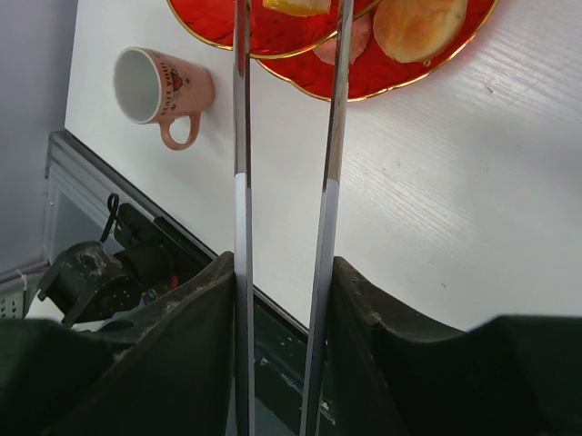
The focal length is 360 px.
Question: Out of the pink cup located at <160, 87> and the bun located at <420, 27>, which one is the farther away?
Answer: The pink cup

